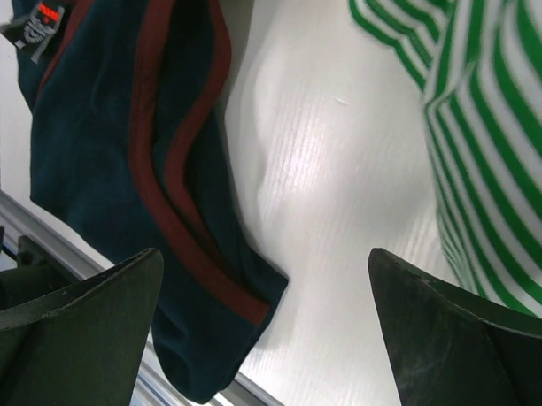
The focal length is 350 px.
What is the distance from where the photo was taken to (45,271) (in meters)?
0.469

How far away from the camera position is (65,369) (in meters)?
0.079

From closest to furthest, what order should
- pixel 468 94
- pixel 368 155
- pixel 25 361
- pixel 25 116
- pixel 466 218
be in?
pixel 25 361, pixel 468 94, pixel 466 218, pixel 368 155, pixel 25 116

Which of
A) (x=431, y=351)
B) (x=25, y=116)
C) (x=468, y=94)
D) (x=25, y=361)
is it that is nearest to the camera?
(x=25, y=361)

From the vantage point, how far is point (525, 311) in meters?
0.132

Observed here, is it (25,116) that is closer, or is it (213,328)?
(213,328)

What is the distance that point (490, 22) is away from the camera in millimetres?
123

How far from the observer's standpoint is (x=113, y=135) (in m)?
0.256

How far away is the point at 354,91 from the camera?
21.2 cm

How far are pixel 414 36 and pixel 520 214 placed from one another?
0.102m

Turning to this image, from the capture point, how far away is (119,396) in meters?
0.107

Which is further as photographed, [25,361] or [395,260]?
[395,260]

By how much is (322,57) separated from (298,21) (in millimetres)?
31

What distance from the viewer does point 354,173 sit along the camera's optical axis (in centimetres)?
21.8

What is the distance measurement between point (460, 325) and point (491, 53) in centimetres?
8.2

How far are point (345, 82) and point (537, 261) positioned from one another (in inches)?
5.65

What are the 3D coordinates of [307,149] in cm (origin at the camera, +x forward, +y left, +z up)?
(23.6, -2.5, 3.6)

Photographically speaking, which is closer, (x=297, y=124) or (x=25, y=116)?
(x=297, y=124)

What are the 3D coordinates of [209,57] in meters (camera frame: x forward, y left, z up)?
(0.245, 0.043, 0.102)

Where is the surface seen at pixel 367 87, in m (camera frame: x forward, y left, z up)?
(0.207, -0.058, 0.069)

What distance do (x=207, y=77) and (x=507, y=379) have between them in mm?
238

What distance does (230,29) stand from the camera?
0.261 meters

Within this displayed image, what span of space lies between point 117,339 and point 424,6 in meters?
0.178
